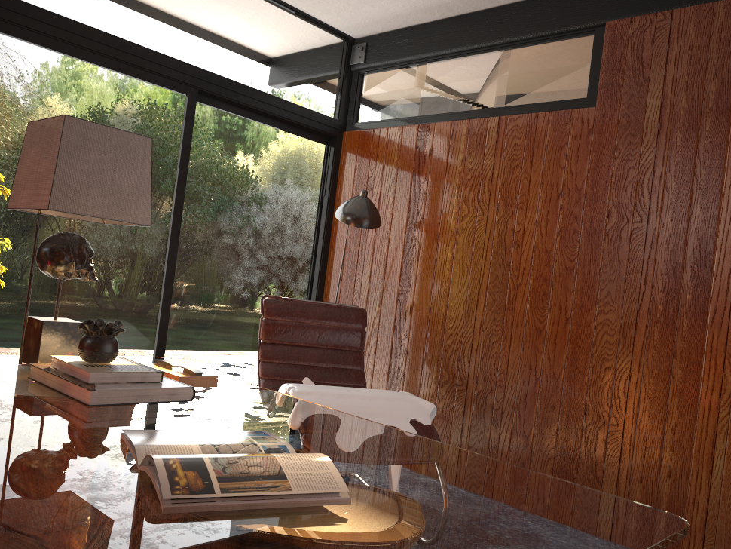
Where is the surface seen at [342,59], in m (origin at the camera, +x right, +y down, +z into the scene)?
(-0.15, -1.37, 4.29)

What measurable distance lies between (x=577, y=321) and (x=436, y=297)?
828 mm

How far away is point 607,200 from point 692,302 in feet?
1.96

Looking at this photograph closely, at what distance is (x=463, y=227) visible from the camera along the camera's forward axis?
3614mm

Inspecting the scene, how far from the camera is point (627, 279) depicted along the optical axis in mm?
2988

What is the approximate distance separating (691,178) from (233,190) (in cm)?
235

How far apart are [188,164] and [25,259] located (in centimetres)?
95

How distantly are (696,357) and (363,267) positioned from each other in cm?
195

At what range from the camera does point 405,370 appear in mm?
3788

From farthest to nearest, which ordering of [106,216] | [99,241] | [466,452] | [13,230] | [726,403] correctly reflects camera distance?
[99,241] > [13,230] > [726,403] > [106,216] > [466,452]

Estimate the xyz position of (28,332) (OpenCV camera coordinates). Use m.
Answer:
(-1.02, 0.17, 2.01)

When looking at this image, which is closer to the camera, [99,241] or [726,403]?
[726,403]

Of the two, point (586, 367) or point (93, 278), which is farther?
point (586, 367)

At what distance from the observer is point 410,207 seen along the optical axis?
3.88 meters

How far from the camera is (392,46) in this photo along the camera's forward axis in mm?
4098

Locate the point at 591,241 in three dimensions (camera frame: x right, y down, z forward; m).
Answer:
(1.05, -0.15, 3.12)

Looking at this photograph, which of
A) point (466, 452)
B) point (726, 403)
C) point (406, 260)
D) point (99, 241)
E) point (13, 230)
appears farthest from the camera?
point (406, 260)

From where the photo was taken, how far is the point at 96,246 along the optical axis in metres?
3.21

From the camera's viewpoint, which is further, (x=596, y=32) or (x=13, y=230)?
(x=596, y=32)

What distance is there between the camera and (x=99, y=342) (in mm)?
1717

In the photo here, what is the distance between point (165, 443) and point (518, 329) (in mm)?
2394

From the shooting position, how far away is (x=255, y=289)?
157 inches

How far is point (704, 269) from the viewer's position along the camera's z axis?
2.78 meters
